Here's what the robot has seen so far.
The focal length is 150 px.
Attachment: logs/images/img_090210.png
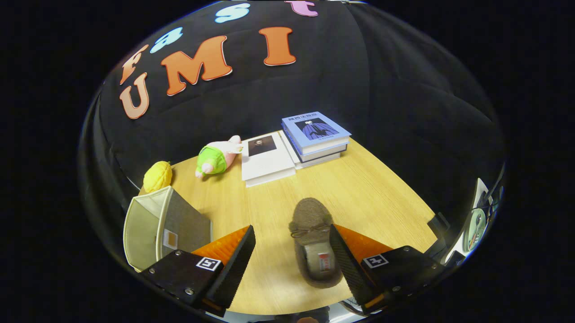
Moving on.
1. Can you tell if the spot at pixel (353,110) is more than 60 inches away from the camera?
No.
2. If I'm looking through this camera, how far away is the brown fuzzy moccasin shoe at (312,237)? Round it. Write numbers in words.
Eight inches.
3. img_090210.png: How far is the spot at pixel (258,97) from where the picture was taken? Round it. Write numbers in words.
Twenty-five inches.
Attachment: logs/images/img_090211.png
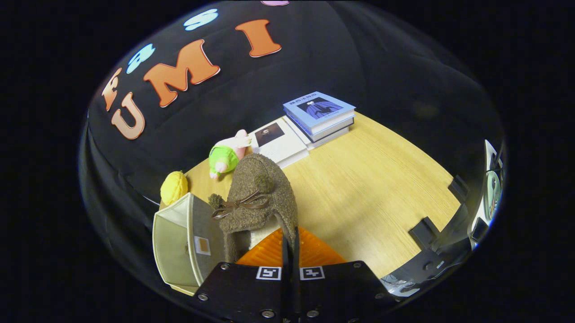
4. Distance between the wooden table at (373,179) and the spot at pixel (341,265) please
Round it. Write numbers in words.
Twelve inches.
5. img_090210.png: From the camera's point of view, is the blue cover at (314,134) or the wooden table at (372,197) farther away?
The blue cover.
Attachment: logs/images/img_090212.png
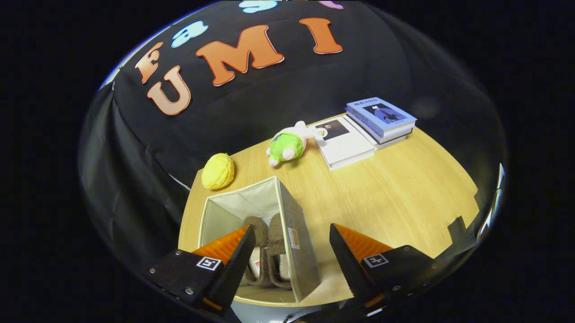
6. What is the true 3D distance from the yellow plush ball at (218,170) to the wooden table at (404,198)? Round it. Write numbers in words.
Twenty-four inches.
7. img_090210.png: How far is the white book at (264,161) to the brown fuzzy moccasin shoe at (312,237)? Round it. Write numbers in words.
Twelve inches.
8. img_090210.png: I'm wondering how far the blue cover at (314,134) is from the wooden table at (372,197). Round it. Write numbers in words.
Ten inches.
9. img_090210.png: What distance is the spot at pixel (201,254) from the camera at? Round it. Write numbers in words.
Three inches.
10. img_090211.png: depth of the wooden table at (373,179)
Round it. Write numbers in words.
Thirteen inches.
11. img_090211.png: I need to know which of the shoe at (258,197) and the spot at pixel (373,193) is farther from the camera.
The spot at pixel (373,193).
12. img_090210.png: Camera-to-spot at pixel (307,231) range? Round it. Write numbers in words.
Nine inches.
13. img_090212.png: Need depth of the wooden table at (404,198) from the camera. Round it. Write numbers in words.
Eleven inches.
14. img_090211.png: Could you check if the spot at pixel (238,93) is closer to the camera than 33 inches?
Yes.
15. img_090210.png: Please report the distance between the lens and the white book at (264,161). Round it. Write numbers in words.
Eighteen inches.
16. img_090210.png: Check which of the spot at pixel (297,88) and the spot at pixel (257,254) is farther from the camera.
The spot at pixel (297,88).
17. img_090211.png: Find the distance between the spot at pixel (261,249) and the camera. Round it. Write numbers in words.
Four inches.
